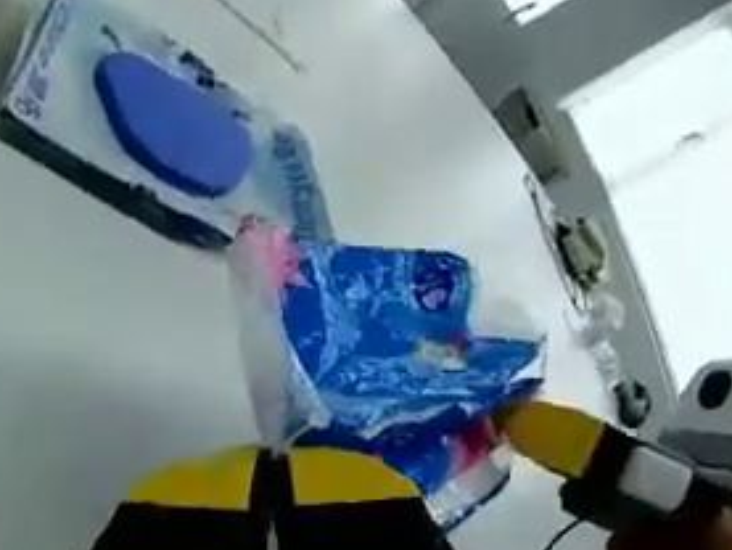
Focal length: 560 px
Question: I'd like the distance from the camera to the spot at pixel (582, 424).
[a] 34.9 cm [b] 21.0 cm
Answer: b

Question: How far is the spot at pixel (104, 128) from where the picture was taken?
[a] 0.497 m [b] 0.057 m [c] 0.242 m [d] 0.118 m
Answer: c

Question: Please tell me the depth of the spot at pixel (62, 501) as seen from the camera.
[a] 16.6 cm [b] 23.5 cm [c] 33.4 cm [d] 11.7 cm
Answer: a

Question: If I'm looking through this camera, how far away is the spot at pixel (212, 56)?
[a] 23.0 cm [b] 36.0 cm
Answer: b

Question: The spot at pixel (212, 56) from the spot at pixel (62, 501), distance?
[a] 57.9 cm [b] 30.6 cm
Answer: b

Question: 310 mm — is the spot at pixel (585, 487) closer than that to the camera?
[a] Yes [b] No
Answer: a

